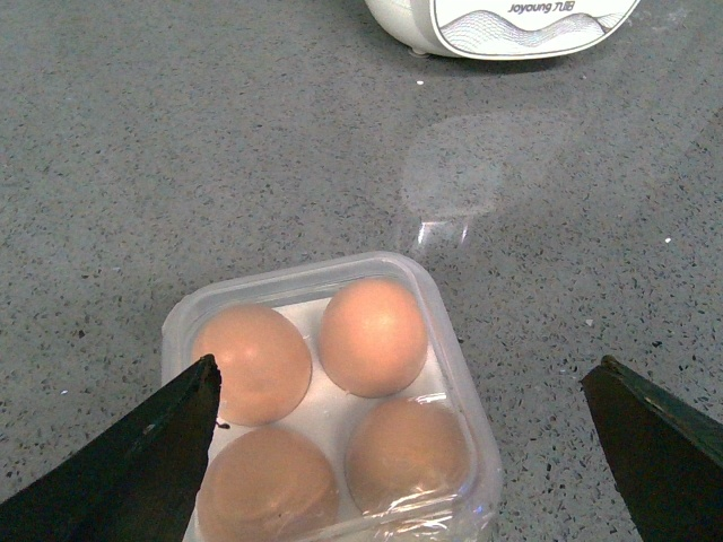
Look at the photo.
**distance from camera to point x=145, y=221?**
0.248 m

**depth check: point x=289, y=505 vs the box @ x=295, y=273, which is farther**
The box @ x=295, y=273

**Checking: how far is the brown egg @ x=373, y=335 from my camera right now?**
0.150 m

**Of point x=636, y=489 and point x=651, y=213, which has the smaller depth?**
Point x=636, y=489

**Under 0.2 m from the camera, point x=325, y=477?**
Yes

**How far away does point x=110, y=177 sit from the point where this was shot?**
0.266 m

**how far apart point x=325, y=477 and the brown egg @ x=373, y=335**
0.046 m

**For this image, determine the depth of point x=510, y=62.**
0.351 m

